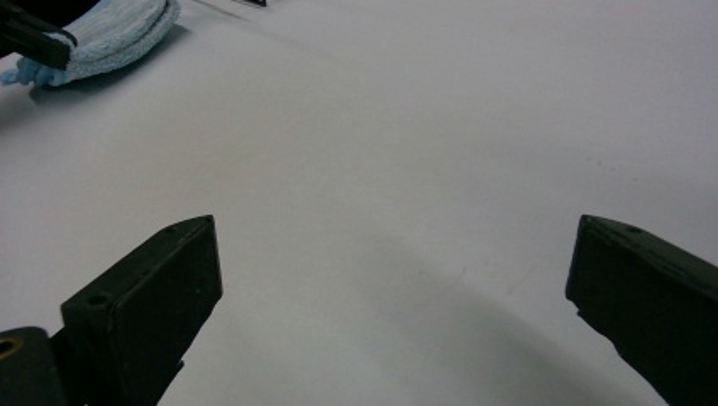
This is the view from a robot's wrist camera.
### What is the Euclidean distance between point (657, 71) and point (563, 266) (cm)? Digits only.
13.1

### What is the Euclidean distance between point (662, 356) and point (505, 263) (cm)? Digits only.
8.1

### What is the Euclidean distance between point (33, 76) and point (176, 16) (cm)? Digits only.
14.2

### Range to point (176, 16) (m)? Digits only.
0.380

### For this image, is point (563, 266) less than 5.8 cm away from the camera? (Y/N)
N

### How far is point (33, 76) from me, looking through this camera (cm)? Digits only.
33.3

